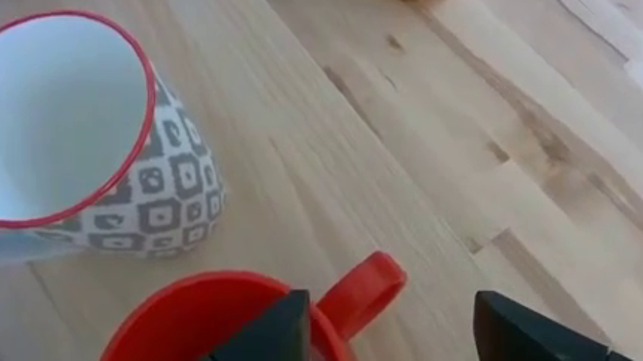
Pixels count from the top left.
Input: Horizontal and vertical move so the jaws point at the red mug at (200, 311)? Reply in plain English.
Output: About 71 millimeters left and 38 millimeters down.
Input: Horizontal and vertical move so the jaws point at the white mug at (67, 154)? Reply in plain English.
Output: About 119 millimeters left and 18 millimeters up.
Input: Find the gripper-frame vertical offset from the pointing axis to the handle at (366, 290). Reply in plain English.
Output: Shift 26 millimeters down.
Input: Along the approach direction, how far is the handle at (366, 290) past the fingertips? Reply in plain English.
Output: Roughly 59 millimeters ahead of the tips.
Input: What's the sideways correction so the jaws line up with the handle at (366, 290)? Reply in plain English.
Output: Approximately 8 millimeters left.
